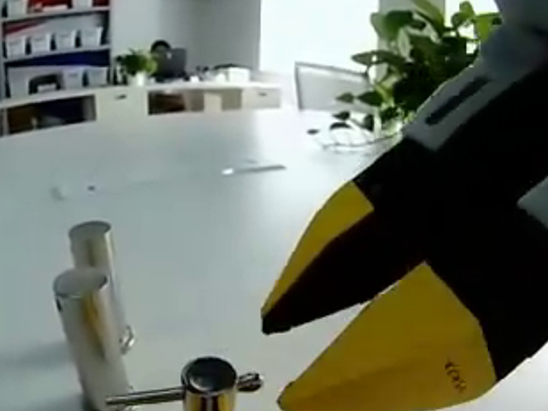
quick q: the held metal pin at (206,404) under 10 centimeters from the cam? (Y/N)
Y.
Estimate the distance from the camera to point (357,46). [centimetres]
319.9
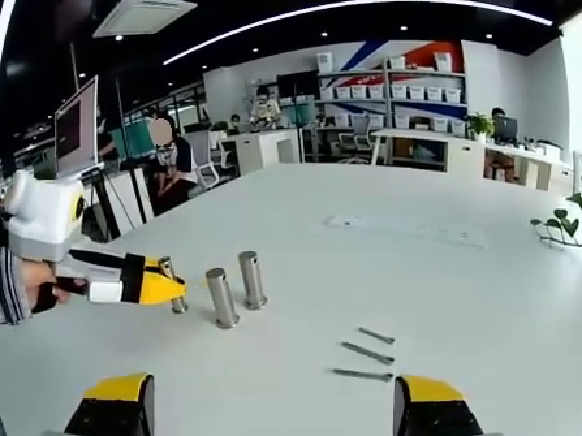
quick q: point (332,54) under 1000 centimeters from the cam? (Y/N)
Y.
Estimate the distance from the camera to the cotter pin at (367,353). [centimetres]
22.3
